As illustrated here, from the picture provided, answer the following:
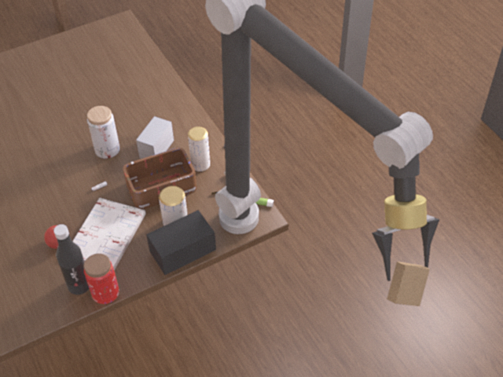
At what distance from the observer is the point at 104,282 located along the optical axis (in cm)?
182.1

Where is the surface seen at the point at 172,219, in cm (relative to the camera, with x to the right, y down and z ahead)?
(-20.5, 8.0, 198.2)

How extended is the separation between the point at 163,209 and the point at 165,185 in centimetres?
10.8

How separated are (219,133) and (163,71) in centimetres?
33.6

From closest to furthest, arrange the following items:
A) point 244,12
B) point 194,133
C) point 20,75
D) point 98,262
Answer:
point 244,12 < point 98,262 < point 194,133 < point 20,75

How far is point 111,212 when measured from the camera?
2060mm

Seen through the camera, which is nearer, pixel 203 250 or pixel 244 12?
pixel 244 12

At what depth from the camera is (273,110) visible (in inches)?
133.93

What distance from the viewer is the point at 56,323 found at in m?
1.86

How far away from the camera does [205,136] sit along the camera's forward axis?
6.813ft

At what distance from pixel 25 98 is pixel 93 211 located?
0.54 metres

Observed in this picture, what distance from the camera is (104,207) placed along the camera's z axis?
2.07 metres

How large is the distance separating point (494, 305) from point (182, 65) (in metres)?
1.78

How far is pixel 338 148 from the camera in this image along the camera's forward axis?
127.81 inches

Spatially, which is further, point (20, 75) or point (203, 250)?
point (20, 75)

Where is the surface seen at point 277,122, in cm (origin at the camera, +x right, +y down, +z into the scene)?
(11.5, -28.8, 335.1)

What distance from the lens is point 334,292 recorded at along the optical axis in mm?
2788
